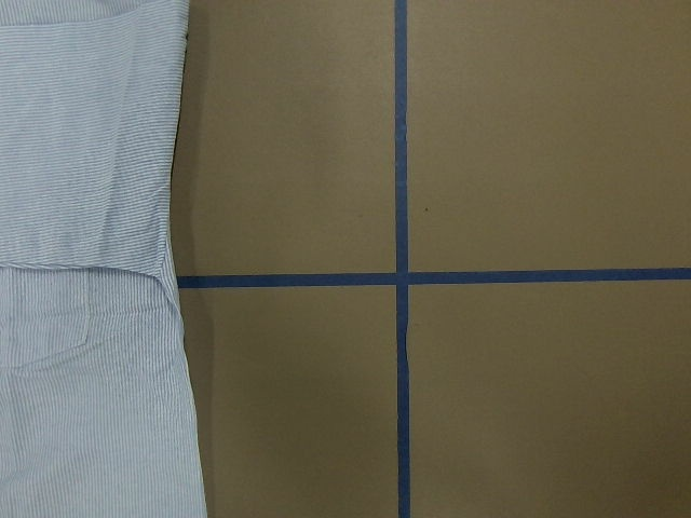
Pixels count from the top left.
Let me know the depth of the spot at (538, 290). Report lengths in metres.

0.413 metres.

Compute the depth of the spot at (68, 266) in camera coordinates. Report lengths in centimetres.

38.9 centimetres.

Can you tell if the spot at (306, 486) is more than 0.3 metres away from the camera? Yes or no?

Yes.

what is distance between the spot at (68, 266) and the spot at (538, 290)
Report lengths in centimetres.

37.7 centimetres.

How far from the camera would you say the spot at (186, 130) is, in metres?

0.404 metres.

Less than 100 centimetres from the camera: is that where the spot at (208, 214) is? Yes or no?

Yes.

